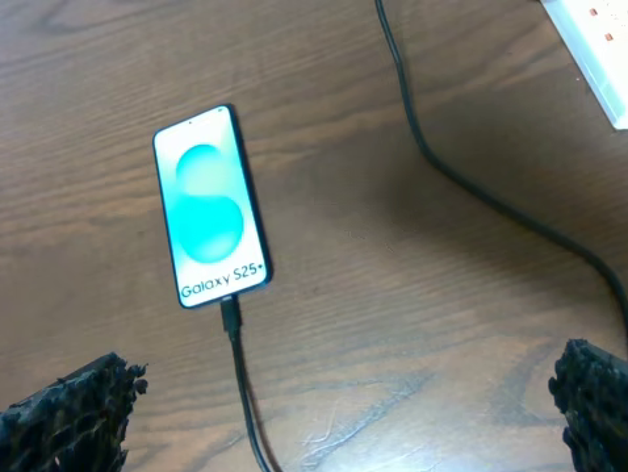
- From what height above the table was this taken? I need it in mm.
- 297 mm
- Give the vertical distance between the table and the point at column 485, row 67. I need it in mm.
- 0 mm
